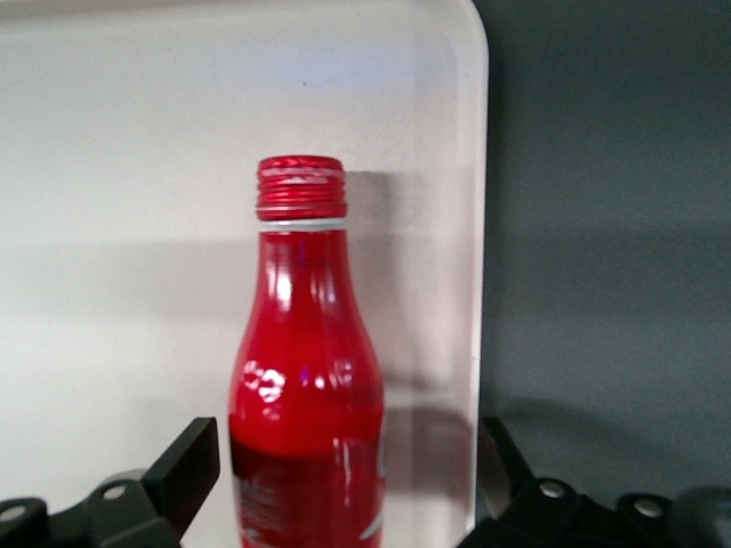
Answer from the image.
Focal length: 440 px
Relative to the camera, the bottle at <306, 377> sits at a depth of 12.7 centimeters.
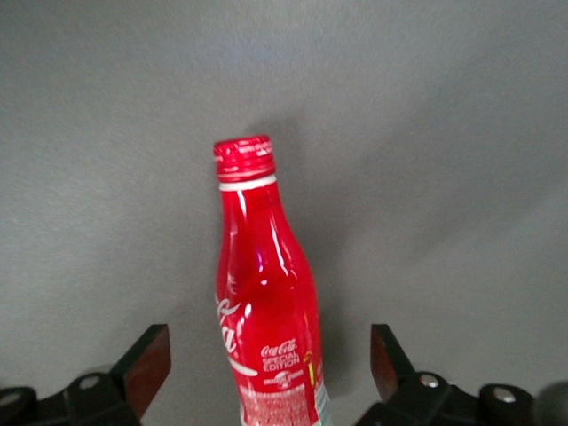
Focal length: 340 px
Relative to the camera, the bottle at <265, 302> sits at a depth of 15.0 centimeters.
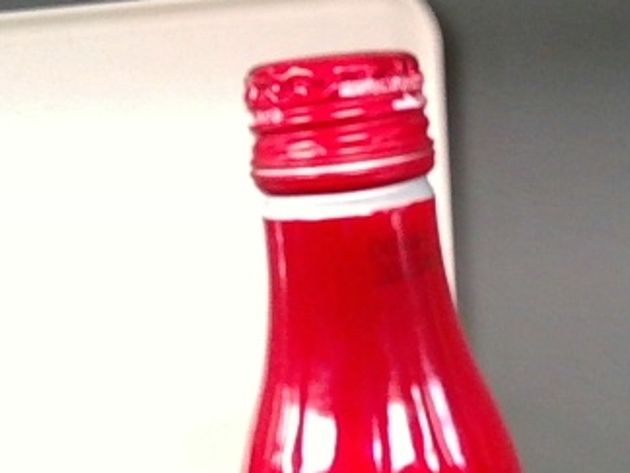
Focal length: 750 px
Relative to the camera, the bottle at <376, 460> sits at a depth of 10.7 centimeters.
